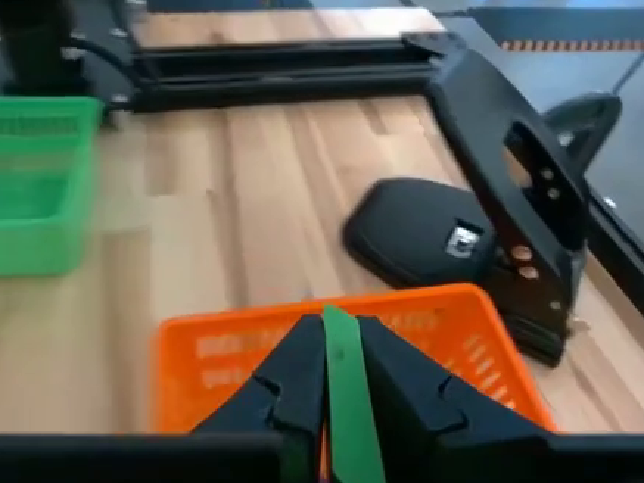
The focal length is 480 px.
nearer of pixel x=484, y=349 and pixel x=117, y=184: pixel x=484, y=349
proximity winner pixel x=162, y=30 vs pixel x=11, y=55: pixel x=11, y=55
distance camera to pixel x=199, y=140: 37.7 centimetres
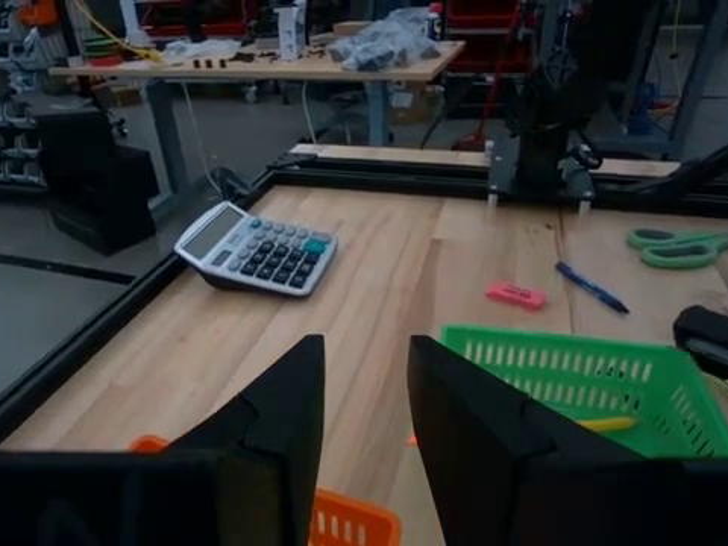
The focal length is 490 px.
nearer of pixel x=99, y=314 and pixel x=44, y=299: pixel x=99, y=314
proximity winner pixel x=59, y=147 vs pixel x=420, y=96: pixel x=59, y=147
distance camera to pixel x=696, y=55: 188.2 centimetres
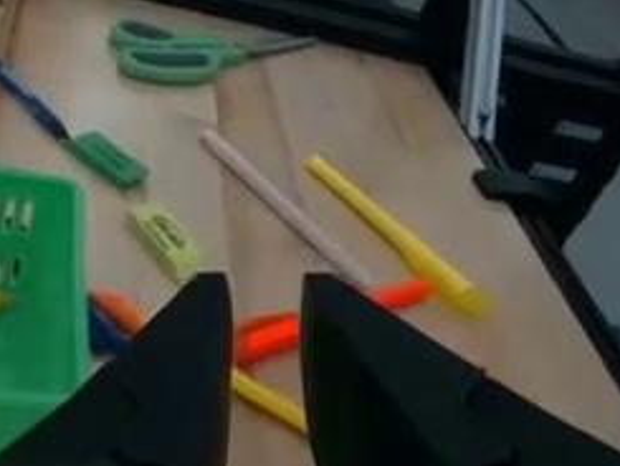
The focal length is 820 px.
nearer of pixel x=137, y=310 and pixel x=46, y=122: pixel x=137, y=310
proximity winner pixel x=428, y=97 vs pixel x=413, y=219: pixel x=413, y=219
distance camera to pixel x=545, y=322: 45.7 centimetres
